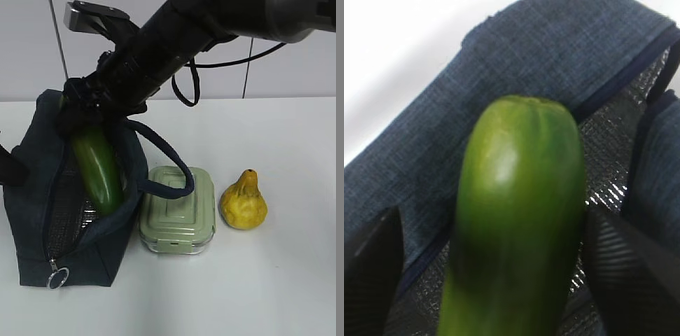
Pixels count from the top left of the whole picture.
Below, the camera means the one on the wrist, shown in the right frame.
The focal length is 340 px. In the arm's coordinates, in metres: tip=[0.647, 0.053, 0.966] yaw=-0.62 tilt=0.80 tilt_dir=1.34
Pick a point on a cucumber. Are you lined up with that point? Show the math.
Cucumber: at (515, 209)
Where the gripper would land if lowered vertically: (492, 227)
Offset right in the picture ≈ 0.012 m
Offset up in the picture ≈ 0.005 m
Picture right, in the arm's axes = (cos(yaw), sin(yaw)) = (cos(-0.62), sin(-0.62)) = (0.814, -0.581)
Picture up, in the arm's axes = (-sin(yaw), cos(yaw)) = (0.581, 0.814)
Move = offset right × picture right + offset up × picture up = 0.012 × (0.814, -0.581) + 0.005 × (0.581, 0.814) = (0.013, -0.003) m
New position = tip + move = (0.647, 0.053) + (0.013, -0.003) = (0.660, 0.050) m
Distance to move = √(0.013² + (-0.003)²) = 0.013 m
Lined up (within 0.02 m)? 0.013 < 0.02, so yes
